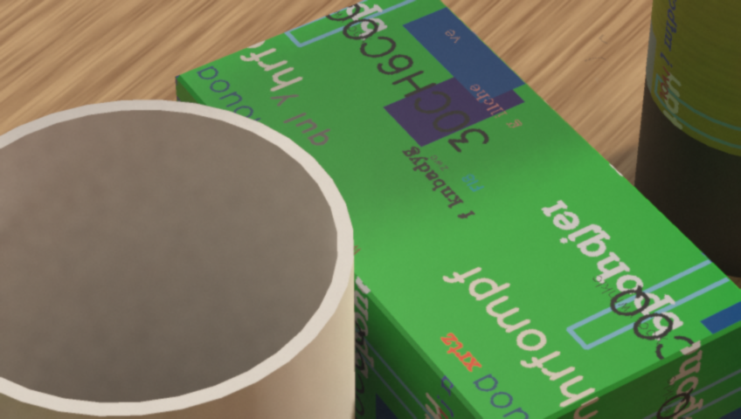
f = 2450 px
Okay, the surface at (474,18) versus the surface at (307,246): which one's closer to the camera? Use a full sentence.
In the depth comparison of the surface at (474,18) and the surface at (307,246), the closer one is the surface at (307,246).
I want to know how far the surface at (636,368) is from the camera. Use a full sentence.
The surface at (636,368) sits 47.7 centimetres from the camera.
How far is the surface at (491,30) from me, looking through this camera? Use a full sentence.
The camera sees the surface at (491,30) at a depth of 67.1 centimetres.
